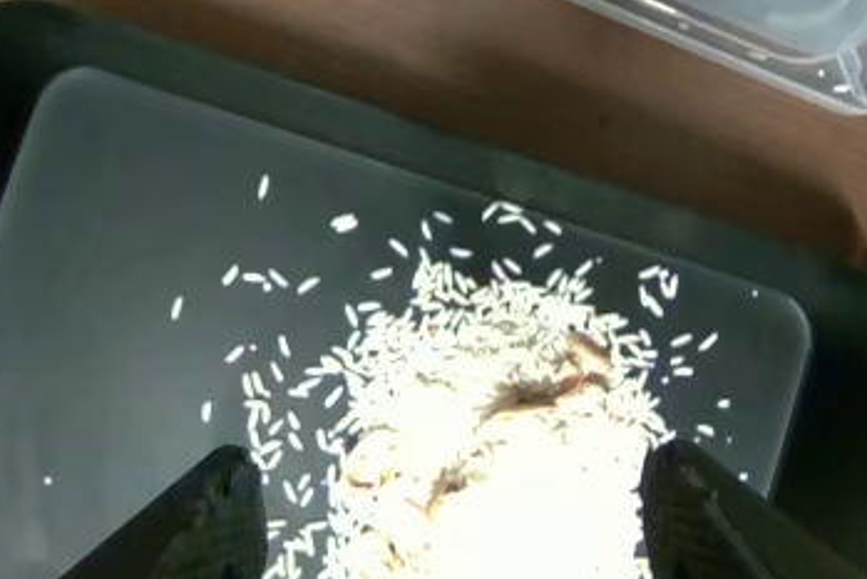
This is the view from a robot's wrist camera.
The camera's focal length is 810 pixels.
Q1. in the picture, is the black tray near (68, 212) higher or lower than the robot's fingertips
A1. In the picture, the black tray near (68, 212) appears higher than the robot's fingertips.

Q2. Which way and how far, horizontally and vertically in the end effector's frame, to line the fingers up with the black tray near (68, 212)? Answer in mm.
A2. You'd move 112 millimetres left and 36 millimetres down.

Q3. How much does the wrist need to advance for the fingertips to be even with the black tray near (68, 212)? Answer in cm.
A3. It's 14.2 centimetres.

